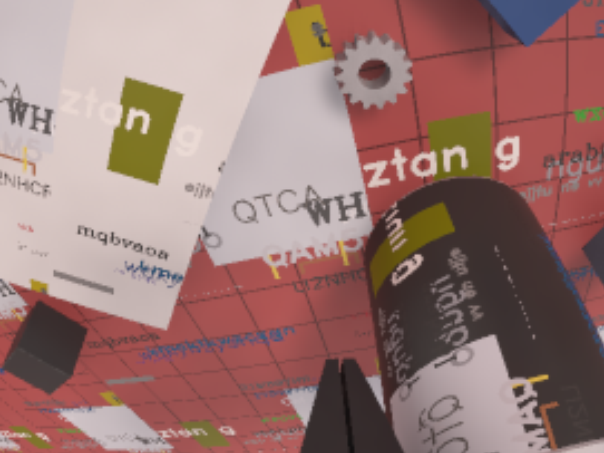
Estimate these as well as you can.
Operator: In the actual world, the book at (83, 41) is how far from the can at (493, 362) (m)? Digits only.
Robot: 0.135
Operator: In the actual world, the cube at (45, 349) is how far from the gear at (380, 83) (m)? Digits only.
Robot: 0.187
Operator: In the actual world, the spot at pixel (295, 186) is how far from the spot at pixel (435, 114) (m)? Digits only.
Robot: 0.056
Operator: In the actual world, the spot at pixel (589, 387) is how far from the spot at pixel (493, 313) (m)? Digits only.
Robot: 0.032
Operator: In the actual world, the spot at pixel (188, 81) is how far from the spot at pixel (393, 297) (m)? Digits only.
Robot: 0.089
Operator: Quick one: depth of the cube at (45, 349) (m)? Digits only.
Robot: 0.187
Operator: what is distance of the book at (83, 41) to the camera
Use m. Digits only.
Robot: 0.108
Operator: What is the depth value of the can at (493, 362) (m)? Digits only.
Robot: 0.098
